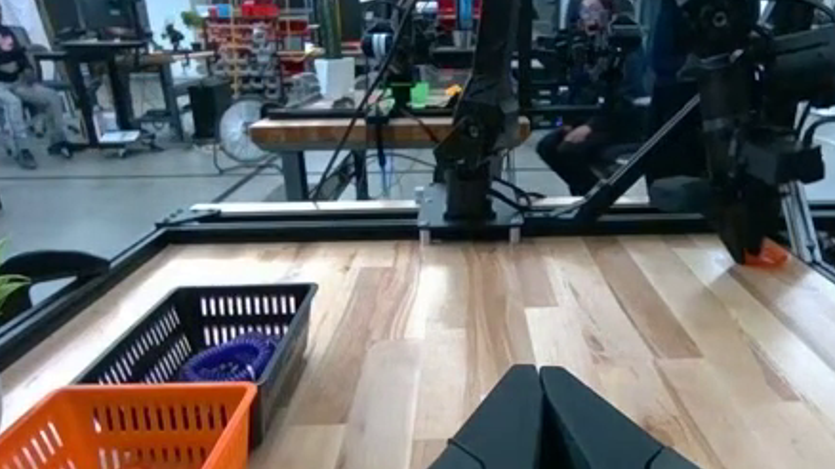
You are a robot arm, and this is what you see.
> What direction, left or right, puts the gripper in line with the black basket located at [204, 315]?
left
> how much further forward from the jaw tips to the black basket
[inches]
14
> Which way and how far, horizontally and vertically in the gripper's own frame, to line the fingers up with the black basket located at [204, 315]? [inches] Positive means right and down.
[-9, 5]
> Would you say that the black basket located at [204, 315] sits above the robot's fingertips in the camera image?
yes
